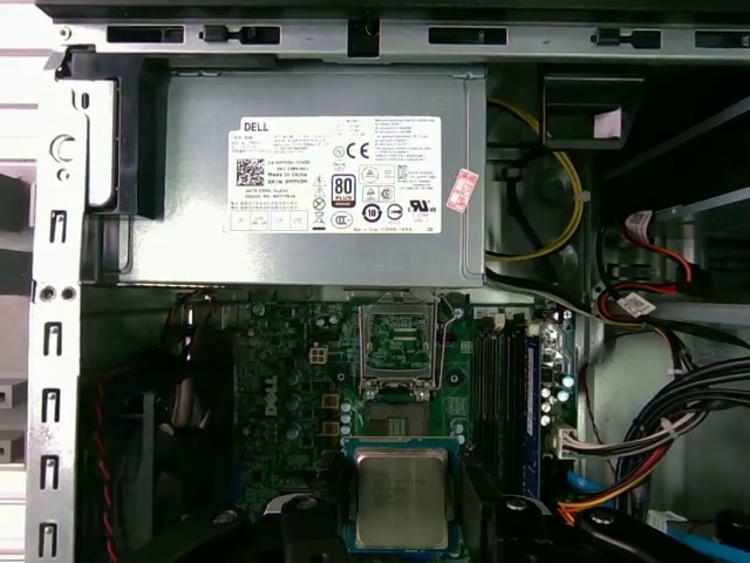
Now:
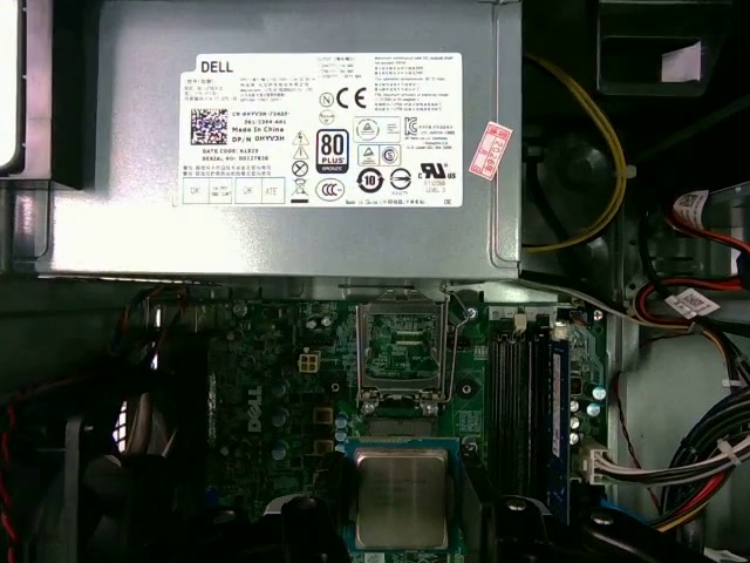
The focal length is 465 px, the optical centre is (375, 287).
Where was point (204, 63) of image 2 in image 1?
[246, 124]
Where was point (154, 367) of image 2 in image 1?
[188, 358]
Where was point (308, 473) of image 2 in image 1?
[317, 451]
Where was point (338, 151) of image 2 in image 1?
[347, 191]
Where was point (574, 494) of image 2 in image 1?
[546, 468]
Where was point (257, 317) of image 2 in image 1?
[273, 316]
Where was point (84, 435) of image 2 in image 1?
[156, 405]
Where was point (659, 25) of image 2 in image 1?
[589, 95]
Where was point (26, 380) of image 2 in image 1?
[108, 364]
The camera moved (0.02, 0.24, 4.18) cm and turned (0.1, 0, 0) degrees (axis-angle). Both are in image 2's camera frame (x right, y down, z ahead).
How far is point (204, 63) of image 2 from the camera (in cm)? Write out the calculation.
Match in image 1: (246, 124)
Lens distortion: small
Without the rotation = (246, 124) rotated by (-0.1, 0, 0) degrees = (246, 125)
Disparity in y = 125 - 63 = 62 px
Pixels from centre = 125 - 287 = -162 px
Depth = (focal length × move down - pixels from centre × move ahead) / disparity = (465 × 0.24 - (-162) × 4.18) / 62 = (111.6 - (-677.16)) / 62 = 788.76 / 62 = 12.7 cm
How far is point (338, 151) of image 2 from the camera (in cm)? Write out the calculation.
Match in image 1: (347, 191)
Lens distortion: small
Without the rotation = (347, 191) rotated by (-0.1, 0, 0) degrees = (347, 192)
Disparity in y = 192 - 151 = 41 px
Pixels from centre = 192 - 287 = -95 px
Depth = (focal length × move down - pixels from centre × move ahead) / disparity = (465 × 0.24 - (-95) × 4.18) / 41 = (111.6 - (-397.1)) / 41 = 508.7 / 41 = 12.4 cm
